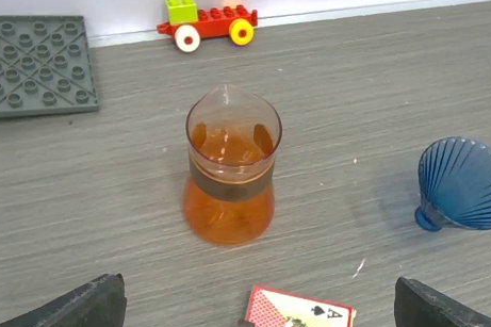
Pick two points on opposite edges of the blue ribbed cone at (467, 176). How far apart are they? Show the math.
Real size ≈ 8.2 cm
Opposite edges: (467, 139), (467, 227)
Size in the image = 227 − 139 = 88 px
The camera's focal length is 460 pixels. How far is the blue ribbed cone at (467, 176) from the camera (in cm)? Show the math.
Depth = focal length × real size / size in the image = 460 × 8.2 / 88 = 42.9 cm
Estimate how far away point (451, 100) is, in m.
0.551
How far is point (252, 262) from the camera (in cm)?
43.8
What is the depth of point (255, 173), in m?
0.347
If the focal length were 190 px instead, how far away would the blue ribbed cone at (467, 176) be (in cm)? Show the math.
Depth = focal length × real size / size in the image = 190 × 8.2 / 88 = 17.7 cm
